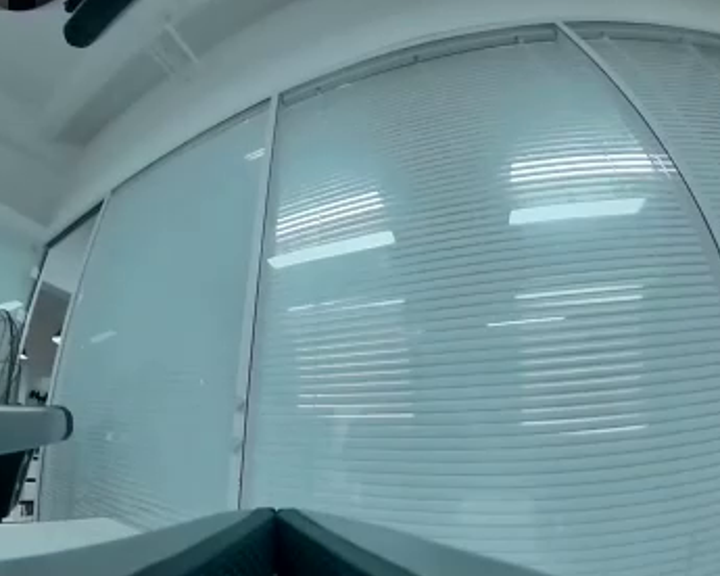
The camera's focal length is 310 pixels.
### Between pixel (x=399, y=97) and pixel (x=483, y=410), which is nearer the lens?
pixel (x=483, y=410)

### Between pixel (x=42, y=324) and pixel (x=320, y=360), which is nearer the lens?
pixel (x=320, y=360)

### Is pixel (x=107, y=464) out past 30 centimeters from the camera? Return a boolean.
true

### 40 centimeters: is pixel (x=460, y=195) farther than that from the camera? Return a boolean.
true

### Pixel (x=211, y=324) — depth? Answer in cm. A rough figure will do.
approximately 80 centimeters

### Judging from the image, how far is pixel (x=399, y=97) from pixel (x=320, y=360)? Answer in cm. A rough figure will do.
approximately 85 centimeters

